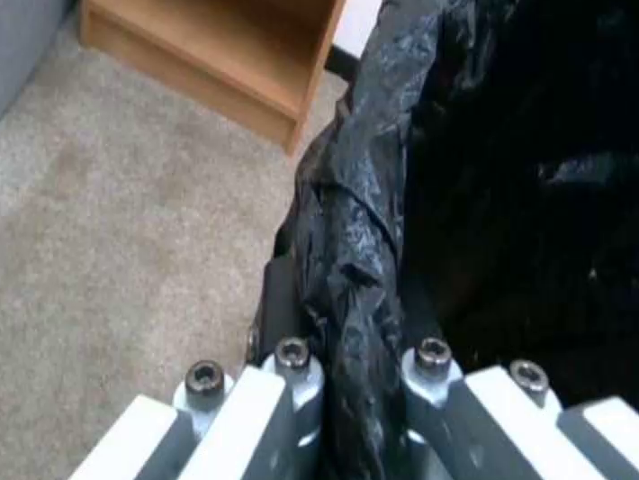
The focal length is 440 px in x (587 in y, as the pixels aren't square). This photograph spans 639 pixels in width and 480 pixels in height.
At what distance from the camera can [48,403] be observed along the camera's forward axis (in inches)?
16.18

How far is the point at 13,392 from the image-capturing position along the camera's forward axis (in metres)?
0.40

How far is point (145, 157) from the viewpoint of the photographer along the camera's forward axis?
25.60 inches

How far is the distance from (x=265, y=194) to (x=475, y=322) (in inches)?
20.39

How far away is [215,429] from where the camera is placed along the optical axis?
74 millimetres

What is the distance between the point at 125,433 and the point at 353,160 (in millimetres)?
71

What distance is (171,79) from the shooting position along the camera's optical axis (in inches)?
29.94

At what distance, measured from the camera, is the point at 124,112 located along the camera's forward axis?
0.68 m

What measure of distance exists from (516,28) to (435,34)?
5.2 cm

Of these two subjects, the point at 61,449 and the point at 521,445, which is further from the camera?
the point at 61,449

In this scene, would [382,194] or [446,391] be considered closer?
[446,391]

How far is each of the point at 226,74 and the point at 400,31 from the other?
0.66m

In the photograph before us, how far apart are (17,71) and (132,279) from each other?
11.20 inches

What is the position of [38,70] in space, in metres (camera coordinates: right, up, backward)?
(-0.428, 0.194, -0.649)

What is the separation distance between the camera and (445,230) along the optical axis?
211mm

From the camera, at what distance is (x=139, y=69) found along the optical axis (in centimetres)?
75.5

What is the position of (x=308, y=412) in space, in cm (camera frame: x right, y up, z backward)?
(-0.2, -2.7, -9.1)

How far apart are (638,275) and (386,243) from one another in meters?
0.17

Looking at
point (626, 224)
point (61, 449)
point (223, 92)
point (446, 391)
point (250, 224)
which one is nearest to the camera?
point (446, 391)

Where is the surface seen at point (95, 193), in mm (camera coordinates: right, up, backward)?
(-298, 47, -573)

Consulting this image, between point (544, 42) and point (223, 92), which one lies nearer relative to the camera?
point (544, 42)

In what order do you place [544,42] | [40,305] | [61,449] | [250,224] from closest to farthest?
[544,42] < [61,449] < [40,305] < [250,224]

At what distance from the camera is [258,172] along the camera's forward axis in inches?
29.22
